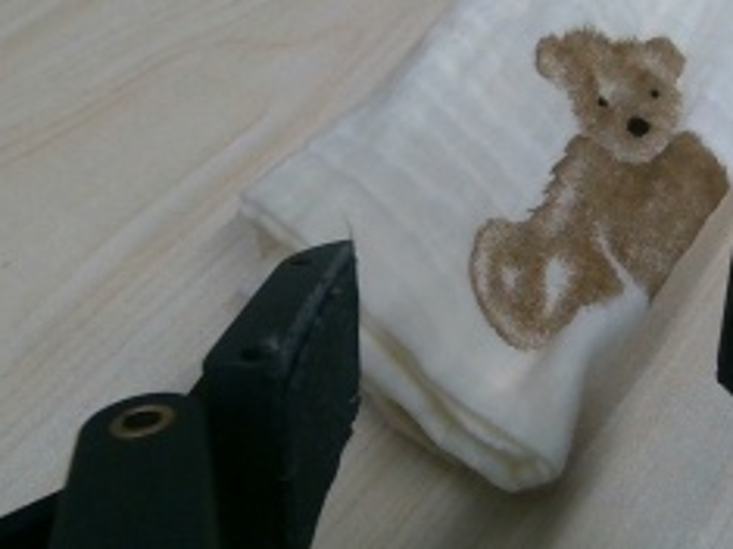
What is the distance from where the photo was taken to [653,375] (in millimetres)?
131

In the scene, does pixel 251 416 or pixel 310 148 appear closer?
pixel 251 416

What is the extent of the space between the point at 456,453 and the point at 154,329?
6.4 cm

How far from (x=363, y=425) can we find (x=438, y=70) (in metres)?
0.086

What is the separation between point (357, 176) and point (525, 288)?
4.5 centimetres

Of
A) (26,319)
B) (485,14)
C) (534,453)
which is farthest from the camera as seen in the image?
(485,14)

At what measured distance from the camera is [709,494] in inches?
4.78

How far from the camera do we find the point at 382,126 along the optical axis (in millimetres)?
157

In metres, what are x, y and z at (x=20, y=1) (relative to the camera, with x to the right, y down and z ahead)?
(-0.083, -0.067, 0.180)

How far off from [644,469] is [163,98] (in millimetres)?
133

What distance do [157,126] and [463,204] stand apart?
0.236 feet

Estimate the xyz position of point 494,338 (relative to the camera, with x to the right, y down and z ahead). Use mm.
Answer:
(26, 13, 133)

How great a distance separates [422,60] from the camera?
6.48 inches

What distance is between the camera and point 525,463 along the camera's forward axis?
4.86 inches

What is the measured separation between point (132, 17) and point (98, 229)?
59mm

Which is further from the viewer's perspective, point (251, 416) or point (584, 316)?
point (584, 316)

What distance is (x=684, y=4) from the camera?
16.6 centimetres

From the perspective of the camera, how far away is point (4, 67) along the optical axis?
17.1 centimetres

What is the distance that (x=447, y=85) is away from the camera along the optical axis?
16.1cm

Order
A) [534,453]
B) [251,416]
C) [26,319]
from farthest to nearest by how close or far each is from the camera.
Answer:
[26,319]
[534,453]
[251,416]

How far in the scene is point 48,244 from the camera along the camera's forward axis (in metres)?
0.152

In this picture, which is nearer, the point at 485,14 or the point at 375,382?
the point at 375,382

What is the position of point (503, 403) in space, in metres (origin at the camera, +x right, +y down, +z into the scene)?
(0.026, 0.025, 0.128)
